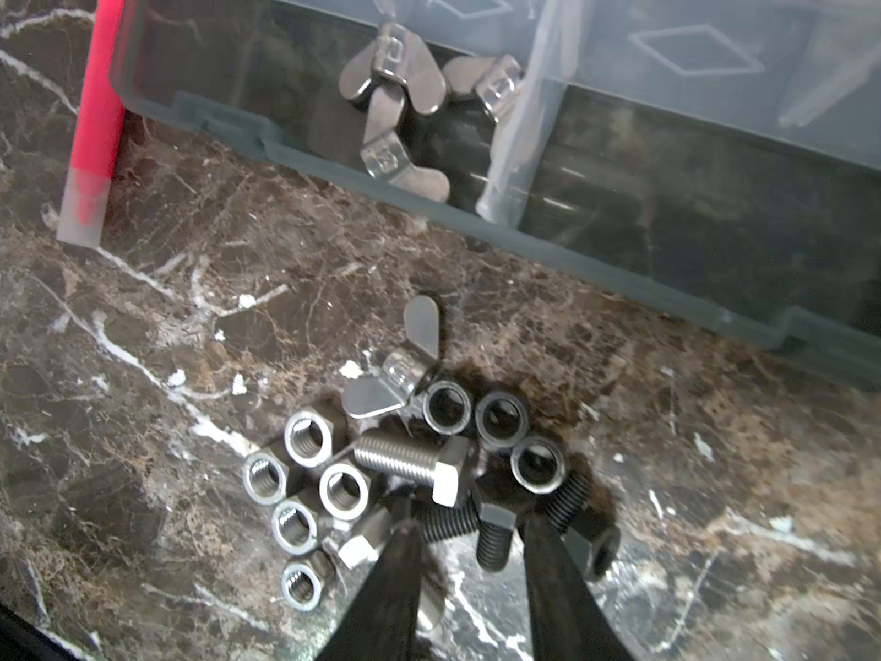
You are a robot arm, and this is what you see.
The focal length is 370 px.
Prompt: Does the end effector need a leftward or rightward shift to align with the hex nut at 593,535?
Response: That's right.

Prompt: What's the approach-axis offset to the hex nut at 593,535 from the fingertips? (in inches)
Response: It's 0.9 inches.

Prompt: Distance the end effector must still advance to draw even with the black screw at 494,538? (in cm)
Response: Close to 3.2 centimetres.

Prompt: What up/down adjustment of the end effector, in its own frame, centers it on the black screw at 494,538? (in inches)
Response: Move the gripper 1.7 inches down.

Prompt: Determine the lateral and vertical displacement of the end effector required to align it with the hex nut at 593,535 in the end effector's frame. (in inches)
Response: Move the gripper 1.7 inches right and 1.3 inches down.

